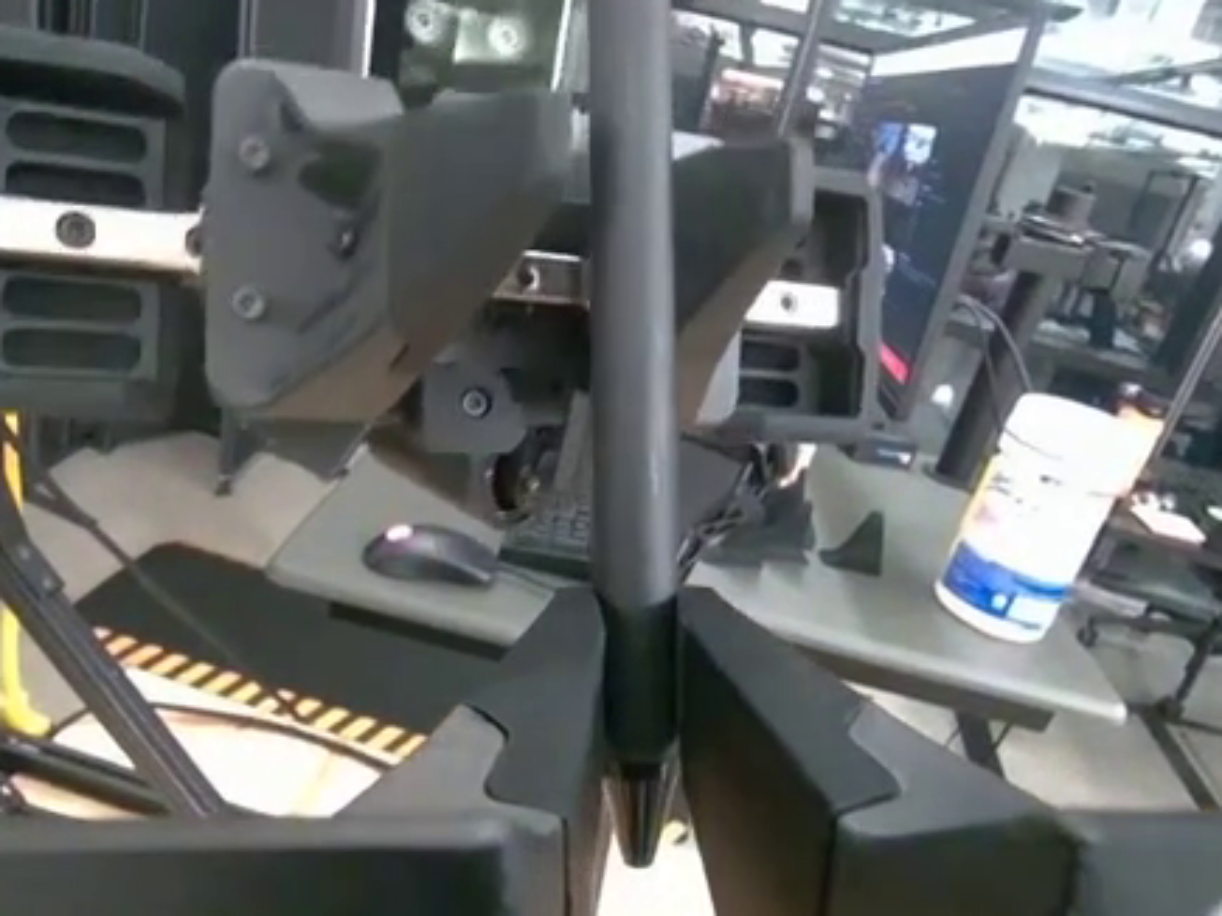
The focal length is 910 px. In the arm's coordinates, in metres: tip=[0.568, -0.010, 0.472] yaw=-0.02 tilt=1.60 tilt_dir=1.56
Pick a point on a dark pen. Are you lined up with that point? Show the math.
Dark pen: pixel (630, 296)
Spot straight below the gripper: (650, 620)
Offset right in the picture ≈ -0.011 m
Offset up in the picture ≈ 0.004 m
Picture right, in the arm's axes = (cos(yaw), sin(yaw)) = (cos(-0.02), sin(-0.02)) = (1.000, -0.020)
Picture up, in the arm's axes = (-sin(yaw), cos(yaw)) = (0.020, 1.000)
Move = offset right × picture right + offset up × picture up = -0.011 × (1.000, -0.020) + 0.004 × (0.020, 1.000) = (-0.011, 0.004) m
New position = tip + move = (0.568, -0.010) + (-0.011, 0.004) = (0.557, -0.006) m
Distance to move = √((-0.011)² + 0.004²) = 0.012 m
Lined up (within 0.02 m)? 0.012 < 0.02, so yes
